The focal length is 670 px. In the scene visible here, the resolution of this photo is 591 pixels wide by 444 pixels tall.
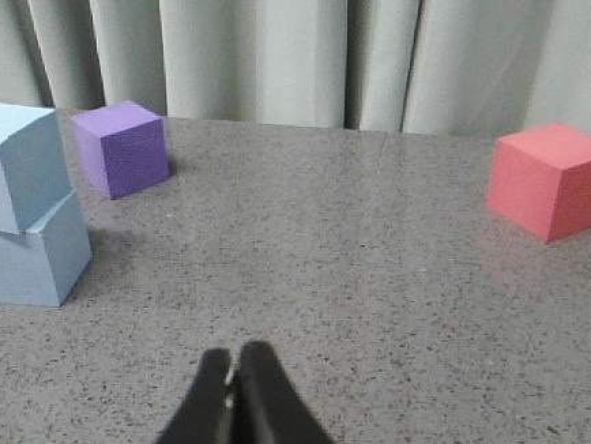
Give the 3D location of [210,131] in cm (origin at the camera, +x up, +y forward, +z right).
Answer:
(9.4, 68.7, -8.8)

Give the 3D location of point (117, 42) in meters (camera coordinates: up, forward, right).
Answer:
(0.194, 0.713, -0.192)

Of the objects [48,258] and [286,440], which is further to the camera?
[48,258]

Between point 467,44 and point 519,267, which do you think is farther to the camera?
point 467,44

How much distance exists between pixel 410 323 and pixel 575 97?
35.4cm

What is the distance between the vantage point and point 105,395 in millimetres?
378

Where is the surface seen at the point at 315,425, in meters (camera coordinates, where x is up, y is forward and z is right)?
(-0.026, 0.088, 0.002)

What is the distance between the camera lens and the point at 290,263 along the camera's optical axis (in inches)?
19.16

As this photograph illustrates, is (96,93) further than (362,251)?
Yes

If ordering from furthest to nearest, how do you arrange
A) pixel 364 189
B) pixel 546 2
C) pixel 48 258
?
1. pixel 546 2
2. pixel 364 189
3. pixel 48 258

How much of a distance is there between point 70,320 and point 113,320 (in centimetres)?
2.9

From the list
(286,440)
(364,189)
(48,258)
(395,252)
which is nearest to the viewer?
(286,440)

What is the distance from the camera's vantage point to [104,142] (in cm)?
54.0

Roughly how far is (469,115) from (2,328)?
0.47m

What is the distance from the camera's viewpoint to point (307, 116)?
698mm

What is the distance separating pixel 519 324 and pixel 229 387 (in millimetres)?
366

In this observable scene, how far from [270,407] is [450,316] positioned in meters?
0.36

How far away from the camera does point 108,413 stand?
36.6cm

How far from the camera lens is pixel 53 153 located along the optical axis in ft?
1.42

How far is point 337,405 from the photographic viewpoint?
1.222ft

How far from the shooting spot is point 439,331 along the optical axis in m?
0.42

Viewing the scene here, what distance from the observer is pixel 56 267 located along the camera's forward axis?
0.44 m

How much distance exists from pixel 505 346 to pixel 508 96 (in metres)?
0.34
